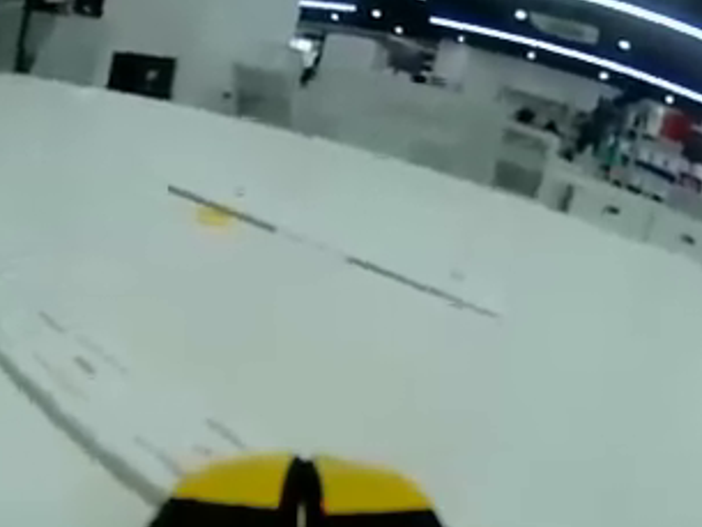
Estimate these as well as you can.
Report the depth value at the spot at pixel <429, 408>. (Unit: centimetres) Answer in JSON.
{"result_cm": 18.9}
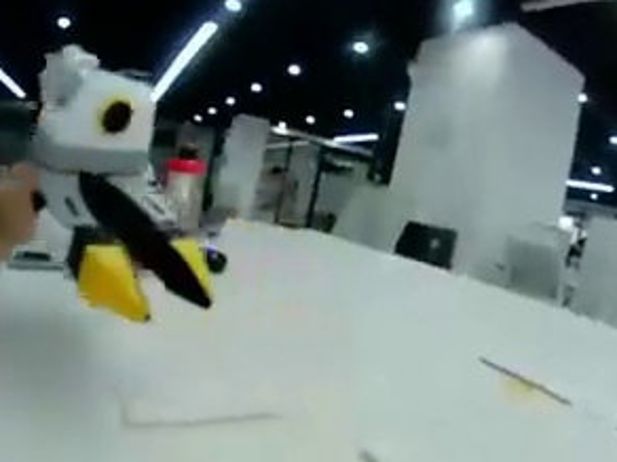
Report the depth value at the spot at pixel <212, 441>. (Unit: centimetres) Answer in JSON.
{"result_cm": 21.8}
